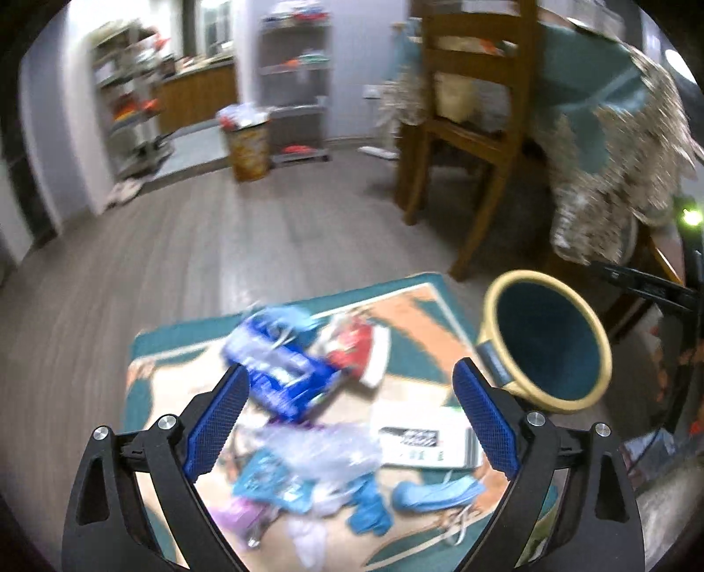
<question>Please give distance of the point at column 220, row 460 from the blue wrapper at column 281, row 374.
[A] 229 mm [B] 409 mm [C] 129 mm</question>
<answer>C</answer>
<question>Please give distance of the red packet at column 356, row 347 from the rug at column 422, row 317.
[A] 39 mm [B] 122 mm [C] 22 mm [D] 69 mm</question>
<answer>B</answer>
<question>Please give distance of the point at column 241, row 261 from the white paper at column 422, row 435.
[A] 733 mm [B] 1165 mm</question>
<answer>A</answer>
